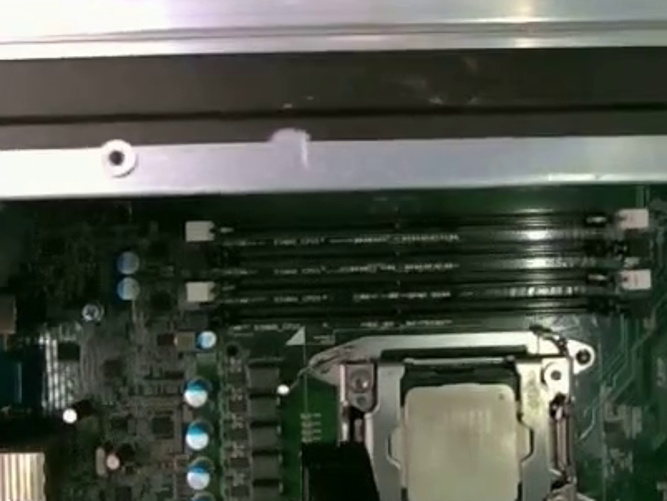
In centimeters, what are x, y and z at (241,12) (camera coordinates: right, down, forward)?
(-3.7, -9.5, 25.6)

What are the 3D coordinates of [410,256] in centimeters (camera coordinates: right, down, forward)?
(2.7, 0.2, 23.8)

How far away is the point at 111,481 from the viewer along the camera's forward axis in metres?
0.234

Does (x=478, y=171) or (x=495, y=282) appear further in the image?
(x=495, y=282)

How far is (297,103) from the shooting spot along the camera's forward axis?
85mm

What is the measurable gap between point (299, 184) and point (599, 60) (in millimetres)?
43

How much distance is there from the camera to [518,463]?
0.238 meters

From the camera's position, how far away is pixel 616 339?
9.68 inches

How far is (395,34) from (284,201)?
0.283ft

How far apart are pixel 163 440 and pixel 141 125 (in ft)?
0.576

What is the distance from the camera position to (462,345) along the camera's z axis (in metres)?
0.239

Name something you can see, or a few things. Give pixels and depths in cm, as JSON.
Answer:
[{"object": "chip", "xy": [462, 445], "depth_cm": 23.5}]

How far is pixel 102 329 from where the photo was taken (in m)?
0.232

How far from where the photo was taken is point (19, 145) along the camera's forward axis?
0.084 meters

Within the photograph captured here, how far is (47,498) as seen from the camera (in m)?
0.207

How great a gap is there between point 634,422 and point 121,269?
19.2 centimetres

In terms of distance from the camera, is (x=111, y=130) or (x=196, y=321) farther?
(x=196, y=321)

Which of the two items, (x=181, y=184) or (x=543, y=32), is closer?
(x=181, y=184)
